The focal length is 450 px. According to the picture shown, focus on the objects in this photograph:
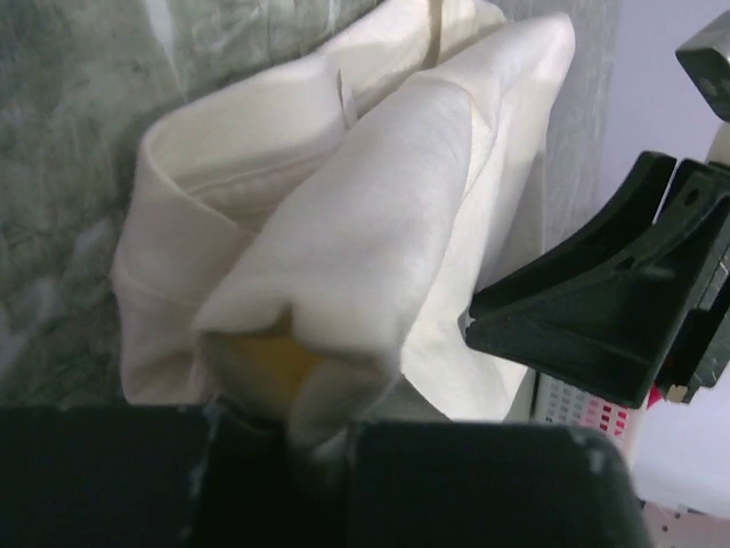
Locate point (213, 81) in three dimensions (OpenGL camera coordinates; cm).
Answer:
(-3.6, 4.7, -10.6)

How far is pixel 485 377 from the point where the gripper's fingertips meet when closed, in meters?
0.117

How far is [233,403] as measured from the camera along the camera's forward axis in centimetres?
7.7

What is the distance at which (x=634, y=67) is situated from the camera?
0.577 metres

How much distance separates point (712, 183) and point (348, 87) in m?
0.135

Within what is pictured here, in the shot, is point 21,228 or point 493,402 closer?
point 21,228

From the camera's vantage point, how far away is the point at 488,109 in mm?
153

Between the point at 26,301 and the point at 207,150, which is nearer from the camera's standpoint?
the point at 26,301

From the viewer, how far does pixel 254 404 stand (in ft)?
0.251

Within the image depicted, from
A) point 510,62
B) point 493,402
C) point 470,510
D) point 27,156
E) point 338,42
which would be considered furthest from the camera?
point 493,402

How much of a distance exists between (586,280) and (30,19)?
198mm

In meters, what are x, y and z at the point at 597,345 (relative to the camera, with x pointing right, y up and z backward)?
(0.105, -0.031, -0.199)

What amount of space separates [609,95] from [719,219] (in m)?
0.527

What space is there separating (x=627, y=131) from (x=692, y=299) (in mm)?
540

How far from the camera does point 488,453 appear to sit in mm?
32

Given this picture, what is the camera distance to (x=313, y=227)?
8.6cm

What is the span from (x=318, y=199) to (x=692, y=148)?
2.202 ft

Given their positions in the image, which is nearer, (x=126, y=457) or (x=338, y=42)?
(x=126, y=457)

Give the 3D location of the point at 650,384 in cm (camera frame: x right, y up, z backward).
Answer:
(12.2, -4.5, -18.7)

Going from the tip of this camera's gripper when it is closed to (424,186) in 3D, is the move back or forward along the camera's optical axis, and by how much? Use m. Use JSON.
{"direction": "back", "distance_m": 0.048}

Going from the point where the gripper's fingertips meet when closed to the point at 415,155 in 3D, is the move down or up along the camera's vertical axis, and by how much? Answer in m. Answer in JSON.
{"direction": "up", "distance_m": 0.047}

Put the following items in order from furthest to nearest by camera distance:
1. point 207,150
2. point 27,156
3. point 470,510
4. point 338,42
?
point 338,42 → point 207,150 → point 27,156 → point 470,510

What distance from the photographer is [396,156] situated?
0.341 ft

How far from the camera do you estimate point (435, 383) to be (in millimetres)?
197

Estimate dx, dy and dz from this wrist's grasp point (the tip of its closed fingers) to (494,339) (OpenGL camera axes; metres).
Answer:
(0.069, -0.013, -0.066)

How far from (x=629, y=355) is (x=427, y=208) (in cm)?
14.6

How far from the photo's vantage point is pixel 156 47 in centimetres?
9.4
